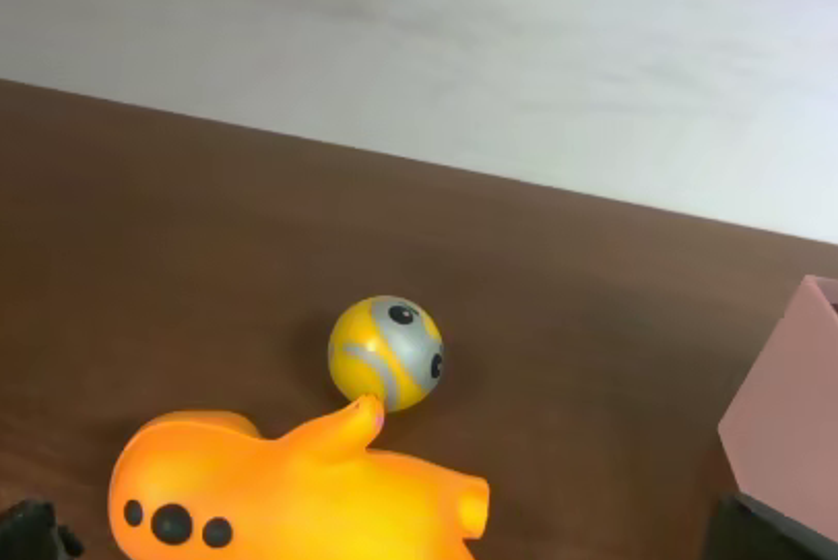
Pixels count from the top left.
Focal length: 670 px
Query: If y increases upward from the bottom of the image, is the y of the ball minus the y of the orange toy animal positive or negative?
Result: Positive
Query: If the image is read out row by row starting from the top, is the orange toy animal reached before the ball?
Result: No
